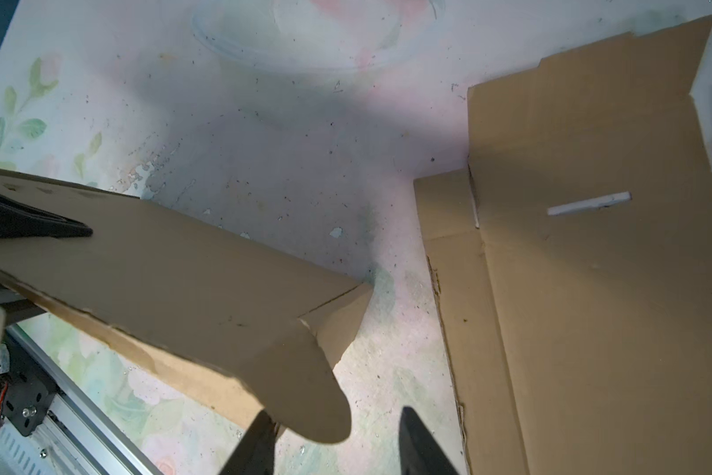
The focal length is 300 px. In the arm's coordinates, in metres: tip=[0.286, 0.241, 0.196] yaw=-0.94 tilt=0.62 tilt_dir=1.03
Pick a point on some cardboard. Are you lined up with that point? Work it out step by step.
Cardboard: pixel (594, 306)
Spot straight below the gripper: (336, 411)
Offset right in the image ≈ 0.162 m
Offset up in the image ≈ 0.024 m
Image right, in the arm's axes = (cos(yaw), sin(yaw)) = (cos(-0.94), sin(-0.94)) = (0.590, -0.808)
Image up, in the arm's axes = (-sin(yaw), cos(yaw)) = (0.808, 0.590)
Move = offset right * image right + offset up * image up = 0.162 * (0.590, -0.808) + 0.024 * (0.808, 0.590) = (0.115, -0.117) m
New position = tip + move = (0.286, 0.241) + (0.115, -0.117) = (0.401, 0.124) m
Distance to move = sqrt(0.115^2 + (-0.117)^2) = 0.164 m
Lined up (within 0.02 m)? 0.164 >= 0.02, so no
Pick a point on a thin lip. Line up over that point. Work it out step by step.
Thin lip: pixel (258, 59)
Spot straight below the gripper: (336, 411)
Offset right in the image ≈ -0.125 m
Offset up in the image ≈ 0.267 m
Image right, in the arm's axes = (cos(yaw), sin(yaw)) = (cos(-0.94), sin(-0.94)) = (0.590, -0.808)
Image up, in the arm's axes = (-sin(yaw), cos(yaw)) = (0.808, 0.590)
Move = offset right * image right + offset up * image up = -0.125 * (0.590, -0.808) + 0.267 * (0.808, 0.590) = (0.142, 0.259) m
New position = tip + move = (0.286, 0.241) + (0.142, 0.259) = (0.428, 0.500) m
Distance to move = sqrt(0.142^2 + 0.259^2) = 0.295 m
Lined up to begin with (within 0.02 m)? 0.295 >= 0.02, so no
